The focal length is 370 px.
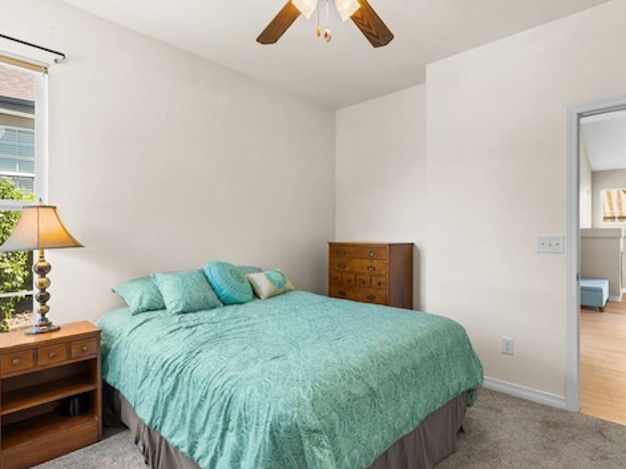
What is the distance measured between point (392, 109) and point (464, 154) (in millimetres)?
1273

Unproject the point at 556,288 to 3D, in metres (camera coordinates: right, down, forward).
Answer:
(1.80, 0.40, 2.62)

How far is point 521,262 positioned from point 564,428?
1.15m

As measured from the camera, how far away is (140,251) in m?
2.96

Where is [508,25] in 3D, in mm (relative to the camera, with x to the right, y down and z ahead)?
(1464, -1560, 2682)

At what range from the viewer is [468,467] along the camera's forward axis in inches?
75.4

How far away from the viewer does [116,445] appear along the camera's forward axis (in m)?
2.22

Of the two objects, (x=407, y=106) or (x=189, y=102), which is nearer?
(x=189, y=102)

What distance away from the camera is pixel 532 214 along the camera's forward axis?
2733 mm

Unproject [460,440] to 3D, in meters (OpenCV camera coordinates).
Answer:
(0.90, 1.25, 2.17)

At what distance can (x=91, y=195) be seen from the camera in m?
2.70

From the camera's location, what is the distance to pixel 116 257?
2822 millimetres

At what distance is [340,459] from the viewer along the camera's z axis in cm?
135

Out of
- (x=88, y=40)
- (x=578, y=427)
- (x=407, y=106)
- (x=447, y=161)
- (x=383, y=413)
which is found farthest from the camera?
(x=407, y=106)

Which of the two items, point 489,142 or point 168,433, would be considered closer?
point 168,433

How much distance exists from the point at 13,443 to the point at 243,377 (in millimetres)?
1540

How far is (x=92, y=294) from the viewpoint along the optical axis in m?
2.69

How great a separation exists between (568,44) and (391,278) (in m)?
2.31

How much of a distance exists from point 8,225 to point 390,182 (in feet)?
10.9

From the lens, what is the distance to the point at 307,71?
139 inches

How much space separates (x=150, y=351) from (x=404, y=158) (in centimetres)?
309

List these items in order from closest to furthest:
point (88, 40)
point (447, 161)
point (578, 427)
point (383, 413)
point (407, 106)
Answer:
1. point (383, 413)
2. point (578, 427)
3. point (88, 40)
4. point (447, 161)
5. point (407, 106)
